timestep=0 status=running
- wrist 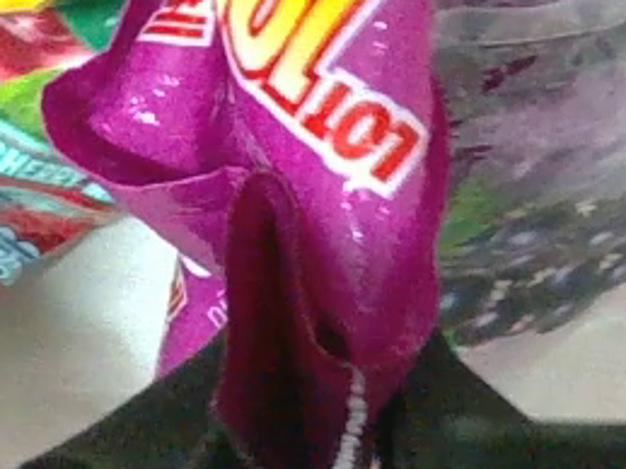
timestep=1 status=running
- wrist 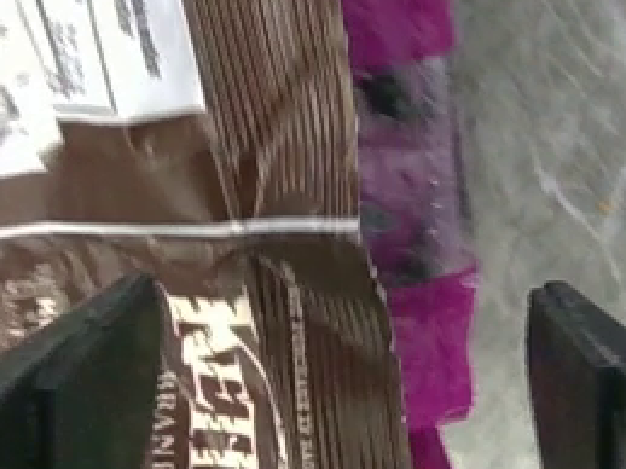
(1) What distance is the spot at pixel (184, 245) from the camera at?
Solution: Depth: 17.9 cm.
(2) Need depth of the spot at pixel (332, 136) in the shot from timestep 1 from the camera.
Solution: It's roughly 17.1 cm from the lens.
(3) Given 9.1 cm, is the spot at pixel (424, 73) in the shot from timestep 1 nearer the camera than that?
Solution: No.
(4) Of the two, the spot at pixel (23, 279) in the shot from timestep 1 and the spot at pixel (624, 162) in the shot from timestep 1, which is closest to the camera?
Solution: The nearer one is the spot at pixel (23, 279) in the shot from timestep 1.
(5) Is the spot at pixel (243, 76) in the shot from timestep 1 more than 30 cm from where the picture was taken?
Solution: No.
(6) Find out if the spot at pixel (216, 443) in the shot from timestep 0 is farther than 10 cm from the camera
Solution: No.
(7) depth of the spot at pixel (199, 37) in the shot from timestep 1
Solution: Maybe 17.0 cm.
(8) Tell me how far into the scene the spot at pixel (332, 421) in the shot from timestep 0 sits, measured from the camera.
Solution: That's 9.8 cm.
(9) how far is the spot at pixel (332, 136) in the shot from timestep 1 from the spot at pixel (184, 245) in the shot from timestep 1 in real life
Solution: My estimate is 3.5 cm.
